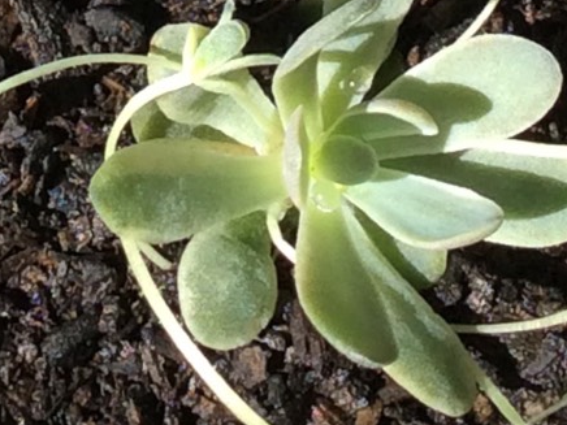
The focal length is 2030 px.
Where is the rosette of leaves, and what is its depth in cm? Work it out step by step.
Pixel: (347, 161)
Endpoints: (125, 239), (558, 79)
Size in pixels = √((558 − 125)² + (239 − 79)²) = 462 px
Actual size ≈ 2.7 cm
Depth = focal length × actual size ÷ size in pixels = 2030 × 2.7 ÷ 462 = 11.9 cm
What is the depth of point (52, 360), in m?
0.122
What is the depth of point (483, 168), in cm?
12.0
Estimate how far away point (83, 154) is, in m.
0.123
